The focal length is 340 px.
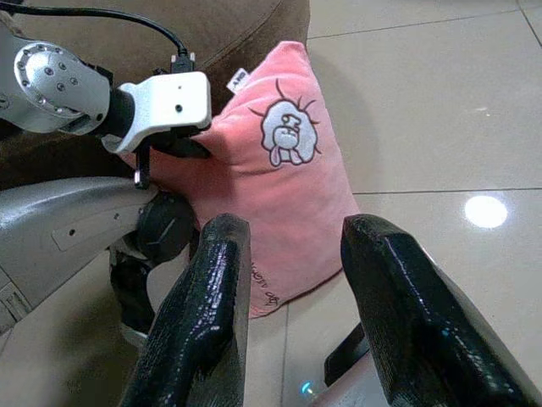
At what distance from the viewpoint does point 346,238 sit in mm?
100

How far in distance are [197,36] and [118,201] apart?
0.21 m

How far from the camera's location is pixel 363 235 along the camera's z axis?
0.08 meters

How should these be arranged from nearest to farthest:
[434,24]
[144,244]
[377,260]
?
[377,260] → [144,244] → [434,24]

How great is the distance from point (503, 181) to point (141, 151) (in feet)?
2.06

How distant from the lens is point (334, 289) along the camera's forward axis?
0.58 metres

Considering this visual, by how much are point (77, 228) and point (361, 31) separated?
35.70 inches

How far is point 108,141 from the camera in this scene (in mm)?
319

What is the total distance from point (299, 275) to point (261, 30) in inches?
13.75

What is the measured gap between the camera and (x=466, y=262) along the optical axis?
1.859 ft

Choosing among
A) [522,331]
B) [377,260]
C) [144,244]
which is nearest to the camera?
[377,260]

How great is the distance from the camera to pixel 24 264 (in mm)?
273

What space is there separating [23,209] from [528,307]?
639mm

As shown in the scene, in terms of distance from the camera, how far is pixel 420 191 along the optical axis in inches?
25.81

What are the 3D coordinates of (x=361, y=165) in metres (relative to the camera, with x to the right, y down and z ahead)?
(0.185, -0.070, 0.711)

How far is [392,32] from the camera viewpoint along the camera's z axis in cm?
92.4

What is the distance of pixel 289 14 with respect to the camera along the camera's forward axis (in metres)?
0.50

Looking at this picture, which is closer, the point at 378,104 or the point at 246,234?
the point at 246,234

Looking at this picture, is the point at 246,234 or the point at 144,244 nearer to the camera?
the point at 246,234

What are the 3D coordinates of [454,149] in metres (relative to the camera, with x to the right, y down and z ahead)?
(0.366, -0.100, 0.690)

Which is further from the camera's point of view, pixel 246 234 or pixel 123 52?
pixel 123 52

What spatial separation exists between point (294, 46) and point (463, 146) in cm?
44.9

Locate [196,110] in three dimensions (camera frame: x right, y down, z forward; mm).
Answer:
(-63, -75, 292)
